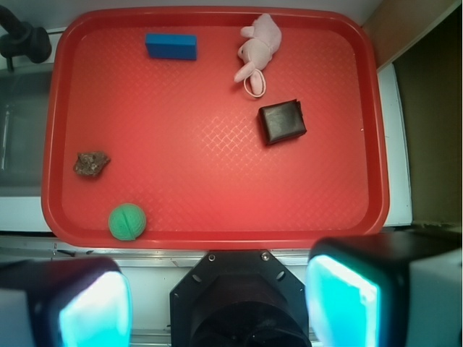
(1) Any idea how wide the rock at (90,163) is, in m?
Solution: 0.038
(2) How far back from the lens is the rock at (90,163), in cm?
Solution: 27.6
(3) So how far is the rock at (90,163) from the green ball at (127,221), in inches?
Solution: 3.4
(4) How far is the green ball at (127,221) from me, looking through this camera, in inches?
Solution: 10.0
